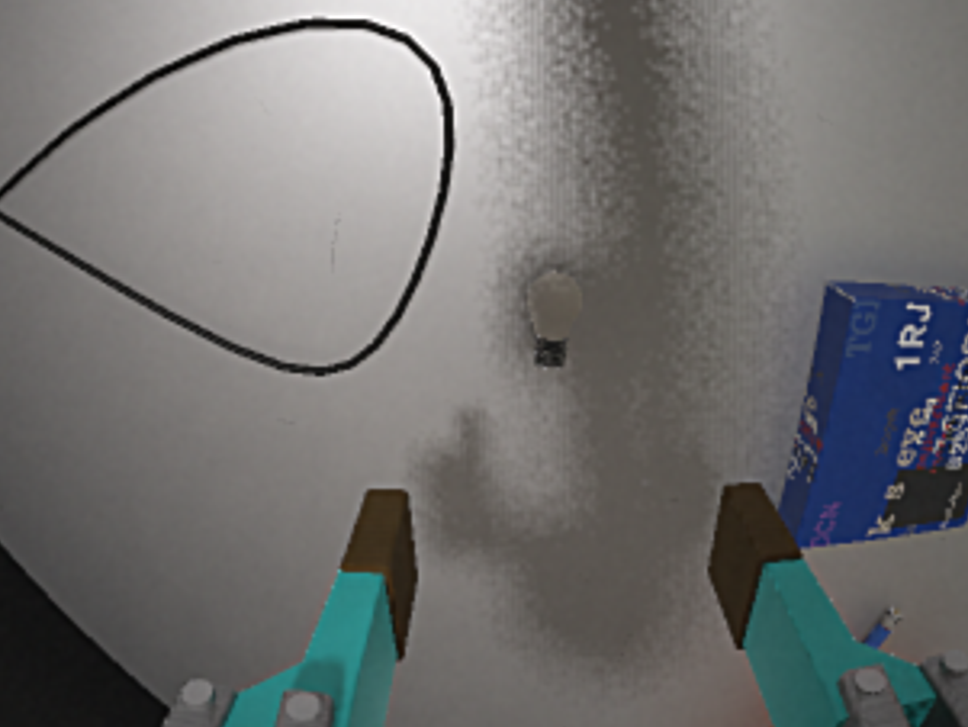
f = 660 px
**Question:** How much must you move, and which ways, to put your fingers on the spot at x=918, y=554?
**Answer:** 8.4 inches to the right, 5.3 inches down, 5.5 inches forward

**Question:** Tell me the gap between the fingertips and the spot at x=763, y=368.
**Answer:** approximately 6.4 inches

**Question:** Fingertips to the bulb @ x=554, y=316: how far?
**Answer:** approximately 4.3 inches

